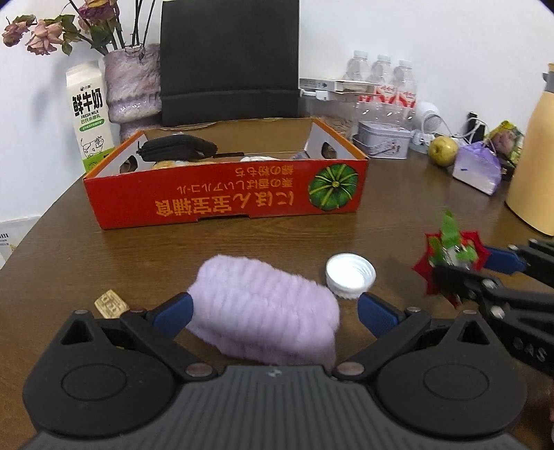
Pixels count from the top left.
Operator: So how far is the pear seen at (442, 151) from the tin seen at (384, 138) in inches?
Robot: Roughly 5.4 inches
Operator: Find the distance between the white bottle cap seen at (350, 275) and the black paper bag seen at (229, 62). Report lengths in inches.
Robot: Roughly 15.8 inches
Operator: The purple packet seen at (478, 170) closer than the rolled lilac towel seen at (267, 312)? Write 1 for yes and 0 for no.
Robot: 0
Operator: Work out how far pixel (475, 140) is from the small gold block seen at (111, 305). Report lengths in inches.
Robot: Roughly 31.4 inches
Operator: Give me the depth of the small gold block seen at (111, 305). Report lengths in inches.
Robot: Roughly 6.7 inches
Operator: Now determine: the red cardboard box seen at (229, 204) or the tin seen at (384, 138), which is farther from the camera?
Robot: The tin
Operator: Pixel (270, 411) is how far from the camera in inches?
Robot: Roughly 1.8 inches
